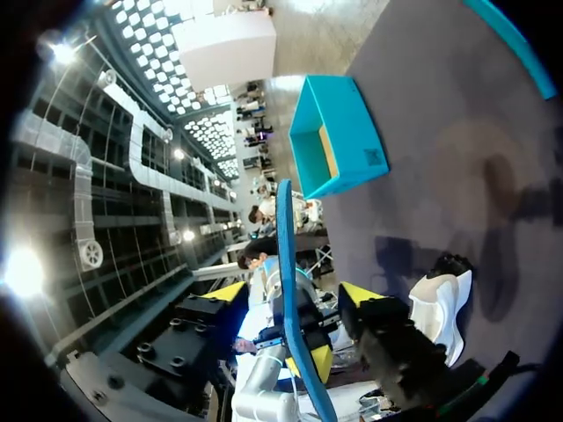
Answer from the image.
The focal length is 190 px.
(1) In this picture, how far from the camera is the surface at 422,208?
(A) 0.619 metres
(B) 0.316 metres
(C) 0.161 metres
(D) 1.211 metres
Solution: (B)
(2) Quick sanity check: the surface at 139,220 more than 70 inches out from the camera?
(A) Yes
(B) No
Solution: (A)
